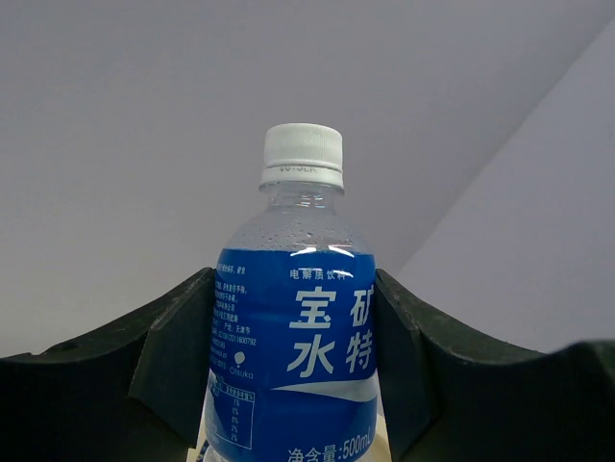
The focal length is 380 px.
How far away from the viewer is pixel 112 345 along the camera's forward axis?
0.076m

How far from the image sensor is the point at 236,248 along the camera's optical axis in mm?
122

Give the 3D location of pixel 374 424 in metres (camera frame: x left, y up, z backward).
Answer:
(-0.022, -0.065, -0.130)

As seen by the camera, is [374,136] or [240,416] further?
[374,136]

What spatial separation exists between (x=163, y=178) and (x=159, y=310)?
13.06 inches

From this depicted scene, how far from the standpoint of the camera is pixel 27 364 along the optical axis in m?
0.048

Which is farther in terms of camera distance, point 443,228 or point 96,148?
point 443,228

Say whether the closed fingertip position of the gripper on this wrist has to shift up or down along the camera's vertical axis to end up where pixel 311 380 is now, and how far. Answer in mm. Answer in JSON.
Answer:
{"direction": "down", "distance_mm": 26}

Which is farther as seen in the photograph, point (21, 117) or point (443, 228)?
point (443, 228)

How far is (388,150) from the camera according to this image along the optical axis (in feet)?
1.605

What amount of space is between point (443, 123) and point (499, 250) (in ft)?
0.629

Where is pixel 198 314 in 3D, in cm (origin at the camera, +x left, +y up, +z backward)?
(3.5, -2.4, -11.7)

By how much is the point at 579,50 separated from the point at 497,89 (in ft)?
0.417

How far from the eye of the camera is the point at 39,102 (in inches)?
12.46

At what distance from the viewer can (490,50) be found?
1.484 ft

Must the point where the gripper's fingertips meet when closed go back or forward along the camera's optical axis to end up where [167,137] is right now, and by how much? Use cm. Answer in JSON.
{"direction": "forward", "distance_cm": 22.4}

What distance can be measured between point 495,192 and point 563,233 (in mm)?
108

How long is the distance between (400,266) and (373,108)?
0.991ft

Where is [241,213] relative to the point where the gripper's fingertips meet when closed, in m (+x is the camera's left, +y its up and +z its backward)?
(0.079, 0.045, -0.315)

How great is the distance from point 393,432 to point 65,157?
0.375 metres

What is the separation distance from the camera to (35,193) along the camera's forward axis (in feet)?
1.181

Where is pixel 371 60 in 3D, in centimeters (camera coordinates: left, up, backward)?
(-6.7, 19.2, -40.8)

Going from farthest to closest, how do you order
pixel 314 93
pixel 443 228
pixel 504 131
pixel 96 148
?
pixel 443 228 > pixel 504 131 > pixel 314 93 > pixel 96 148

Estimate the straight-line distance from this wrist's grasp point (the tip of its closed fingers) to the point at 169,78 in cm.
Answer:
28.0

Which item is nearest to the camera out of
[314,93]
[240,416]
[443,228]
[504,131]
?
[240,416]

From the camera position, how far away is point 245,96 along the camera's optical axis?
0.379m

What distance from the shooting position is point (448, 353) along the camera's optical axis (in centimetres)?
6.7
